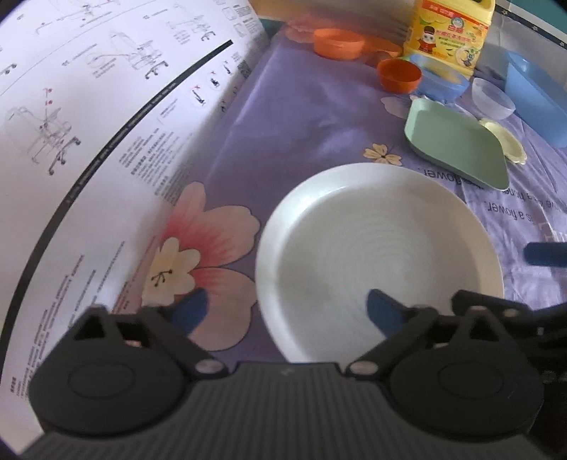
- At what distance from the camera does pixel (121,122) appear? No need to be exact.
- Roughly 0.21 m.
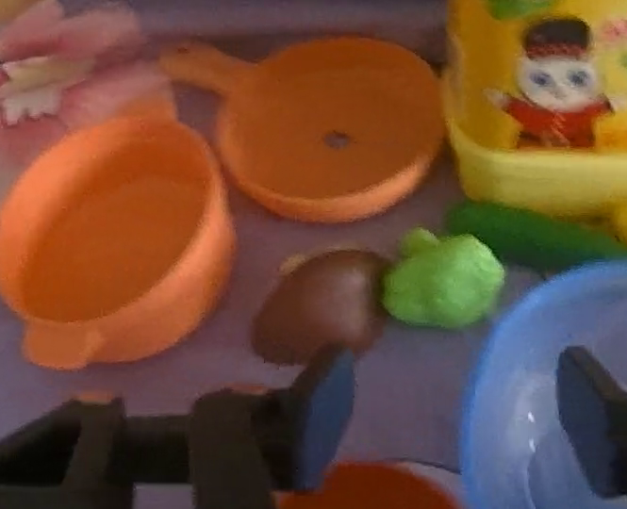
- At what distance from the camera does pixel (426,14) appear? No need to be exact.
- Roughly 0.28 m.
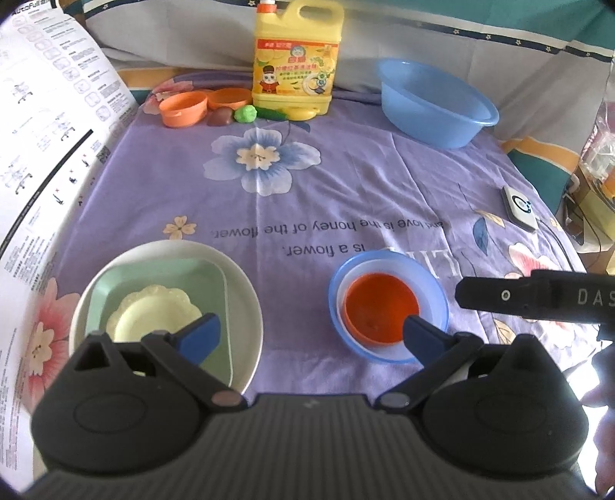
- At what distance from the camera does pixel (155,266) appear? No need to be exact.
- Roughly 0.25 m.
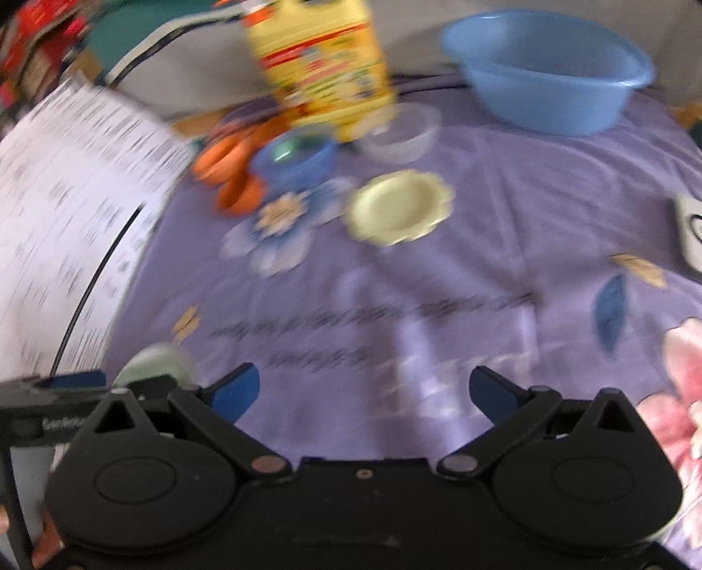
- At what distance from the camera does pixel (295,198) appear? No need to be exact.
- Roughly 0.37 m.
